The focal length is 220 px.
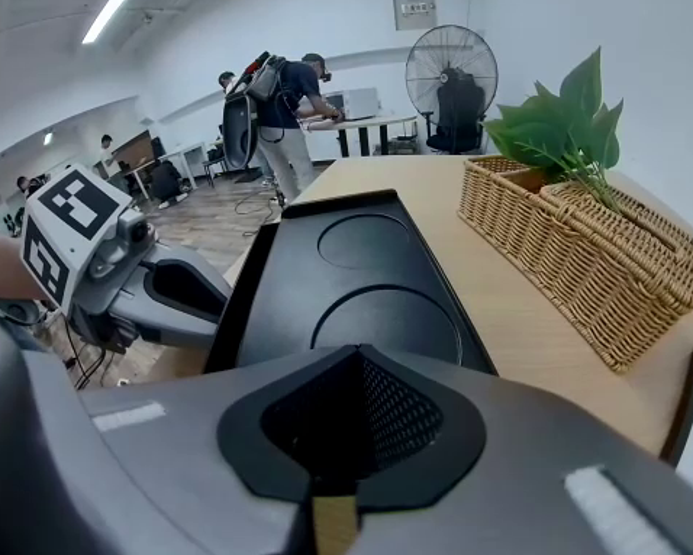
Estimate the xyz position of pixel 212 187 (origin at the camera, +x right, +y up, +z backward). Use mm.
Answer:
(-2309, 1441, -3204)

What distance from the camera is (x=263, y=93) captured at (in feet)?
3.059

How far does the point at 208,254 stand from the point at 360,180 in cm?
179.5

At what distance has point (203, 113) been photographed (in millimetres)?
2670

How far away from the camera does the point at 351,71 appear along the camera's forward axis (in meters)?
1.884

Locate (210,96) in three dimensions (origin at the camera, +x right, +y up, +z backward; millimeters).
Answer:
(-2231, 2736, -2430)

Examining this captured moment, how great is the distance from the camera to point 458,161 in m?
0.491

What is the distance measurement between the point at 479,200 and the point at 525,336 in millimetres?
185

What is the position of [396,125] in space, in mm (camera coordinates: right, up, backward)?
(578, 1783, -2137)

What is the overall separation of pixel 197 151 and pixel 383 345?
4758 millimetres

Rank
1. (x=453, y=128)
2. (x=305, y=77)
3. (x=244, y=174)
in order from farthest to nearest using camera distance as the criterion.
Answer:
1. (x=244, y=174)
2. (x=453, y=128)
3. (x=305, y=77)

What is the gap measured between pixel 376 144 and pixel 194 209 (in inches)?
101.32

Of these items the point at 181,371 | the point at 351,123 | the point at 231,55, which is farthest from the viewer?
the point at 231,55

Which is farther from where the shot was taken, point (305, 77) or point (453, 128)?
point (453, 128)

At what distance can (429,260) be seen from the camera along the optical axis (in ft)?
0.518

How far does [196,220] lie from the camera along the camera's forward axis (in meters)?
2.325

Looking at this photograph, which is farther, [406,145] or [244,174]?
[244,174]

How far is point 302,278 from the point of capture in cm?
16.7

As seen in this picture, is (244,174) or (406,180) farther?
(244,174)

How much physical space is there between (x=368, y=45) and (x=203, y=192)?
3296mm

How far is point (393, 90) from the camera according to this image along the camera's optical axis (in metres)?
1.937

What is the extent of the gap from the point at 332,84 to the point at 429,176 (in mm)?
2692

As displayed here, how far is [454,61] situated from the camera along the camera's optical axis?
4.380 ft
